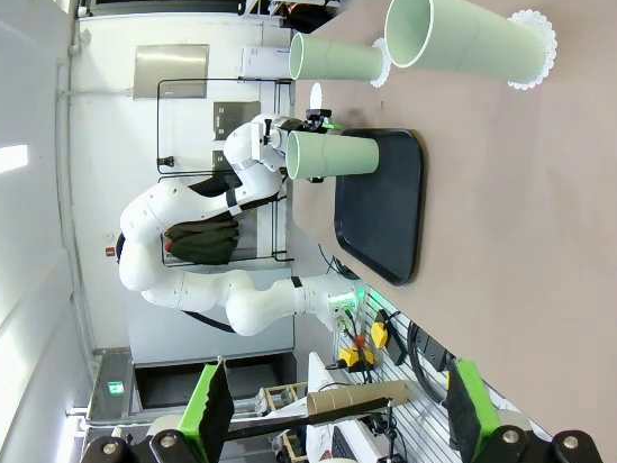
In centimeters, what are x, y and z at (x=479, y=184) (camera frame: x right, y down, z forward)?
(21.7, -6.2, 48.5)

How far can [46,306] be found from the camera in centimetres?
300.8

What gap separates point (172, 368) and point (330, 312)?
460.5 centimetres

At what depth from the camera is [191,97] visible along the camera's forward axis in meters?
4.02

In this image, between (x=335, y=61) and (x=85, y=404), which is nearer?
(x=335, y=61)

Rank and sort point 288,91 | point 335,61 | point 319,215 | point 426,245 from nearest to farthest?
point 426,245 < point 335,61 < point 319,215 < point 288,91

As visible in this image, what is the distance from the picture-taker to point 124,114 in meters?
3.87

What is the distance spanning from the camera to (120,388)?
439.0 centimetres

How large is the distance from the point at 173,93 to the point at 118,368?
3.35 m

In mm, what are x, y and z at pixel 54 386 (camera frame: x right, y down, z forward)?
(-2351, 1363, 3012)

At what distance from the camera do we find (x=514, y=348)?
42.9cm

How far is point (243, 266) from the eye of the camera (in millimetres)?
4446

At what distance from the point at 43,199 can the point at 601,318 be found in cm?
397.0

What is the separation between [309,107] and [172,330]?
3959mm

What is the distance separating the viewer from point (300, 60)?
683 millimetres

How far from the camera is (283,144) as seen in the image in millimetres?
834

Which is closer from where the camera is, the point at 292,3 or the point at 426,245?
the point at 426,245

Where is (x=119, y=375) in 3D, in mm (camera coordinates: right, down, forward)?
(-2401, 1774, 4503)

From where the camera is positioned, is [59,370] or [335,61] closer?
[335,61]

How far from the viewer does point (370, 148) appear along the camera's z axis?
0.73 m

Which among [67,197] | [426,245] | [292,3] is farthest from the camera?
[67,197]

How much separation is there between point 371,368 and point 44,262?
10.934 ft

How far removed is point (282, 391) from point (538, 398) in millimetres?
3798
